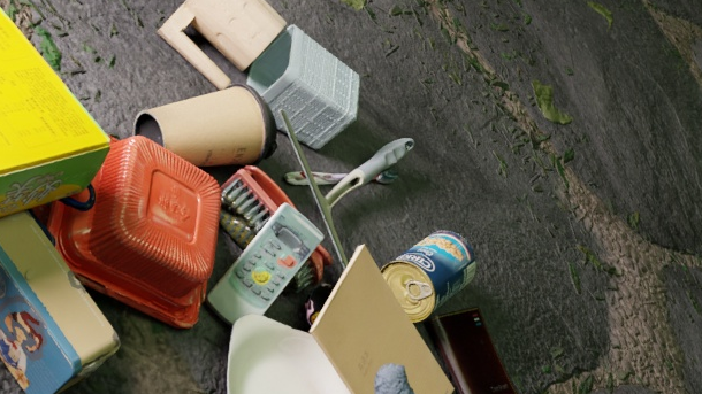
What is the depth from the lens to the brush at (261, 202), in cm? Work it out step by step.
Edge pixels: (227, 178), (319, 284)
Physical size parallel to the image plane ≈ 14.8 cm
Size in the image = √((319 − 227)² + (284 − 178)²) = 140 px
Focal length ≈ 1060 px
Distance from the camera = focal length × physical size / size in the image = 1060 × 14.8 / 140 = 112.1 cm
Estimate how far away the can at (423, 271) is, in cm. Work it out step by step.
Edge pixels: (396, 298), (471, 247)
Physical size parallel to the image plane ≈ 10.5 cm
Size in the image = √((471 − 396)² + (298 − 247)²) = 91 px
Distance from the camera = focal length × physical size / size in the image = 1060 × 10.5 / 91 = 122.3 cm
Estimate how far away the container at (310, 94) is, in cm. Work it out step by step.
Edge pixels: (259, 54), (350, 124)
Physical size parallel to the image plane ≈ 13.6 cm
Size in the image = √((350 − 259)² + (124 − 54)²) = 115 px
Distance from the camera = focal length × physical size / size in the image = 1060 × 13.6 / 115 = 125.4 cm
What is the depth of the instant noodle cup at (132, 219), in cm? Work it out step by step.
Edge pixels: (49, 206), (208, 281)
Physical size parallel to the image plane ≈ 16.7 cm
Size in the image = √((208 − 49)² + (281 − 206)²) = 176 px
Distance from the camera = focal length × physical size / size in the image = 1060 × 16.7 / 176 = 100.6 cm
